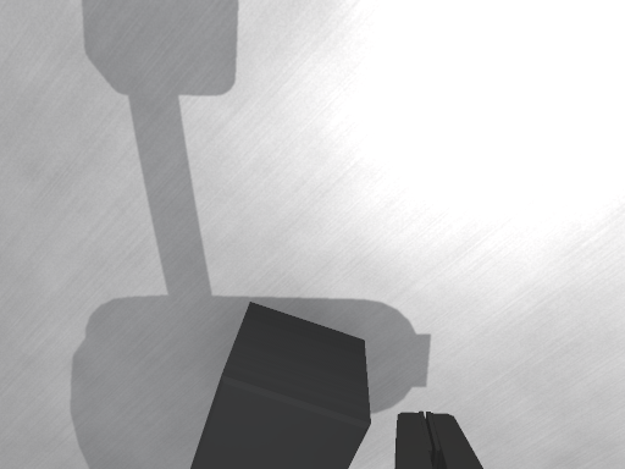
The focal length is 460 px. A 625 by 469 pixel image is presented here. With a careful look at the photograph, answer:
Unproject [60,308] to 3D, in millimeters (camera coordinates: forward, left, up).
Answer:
(180, 99, -29)

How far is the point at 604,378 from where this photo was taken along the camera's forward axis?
0.576ft

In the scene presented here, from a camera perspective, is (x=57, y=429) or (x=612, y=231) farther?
(x=57, y=429)

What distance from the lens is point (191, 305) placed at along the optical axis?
0.176 meters

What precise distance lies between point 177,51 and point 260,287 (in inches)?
3.36

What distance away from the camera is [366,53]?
0.461 ft

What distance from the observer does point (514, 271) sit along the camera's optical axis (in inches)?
6.41

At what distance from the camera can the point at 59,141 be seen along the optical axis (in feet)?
0.513

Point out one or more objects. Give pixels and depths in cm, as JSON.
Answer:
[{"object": "block", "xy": [287, 397], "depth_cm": 13.3}]

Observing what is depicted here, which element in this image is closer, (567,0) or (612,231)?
(567,0)

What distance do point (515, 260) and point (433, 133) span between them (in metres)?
0.055

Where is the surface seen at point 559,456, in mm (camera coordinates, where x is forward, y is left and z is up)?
(190, -103, -92)

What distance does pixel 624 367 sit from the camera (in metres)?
0.173

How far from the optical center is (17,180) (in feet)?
0.532

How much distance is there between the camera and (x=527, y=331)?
0.171 meters

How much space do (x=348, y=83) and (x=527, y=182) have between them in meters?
0.068

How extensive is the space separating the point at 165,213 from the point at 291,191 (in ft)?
0.151

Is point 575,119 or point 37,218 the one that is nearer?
point 575,119
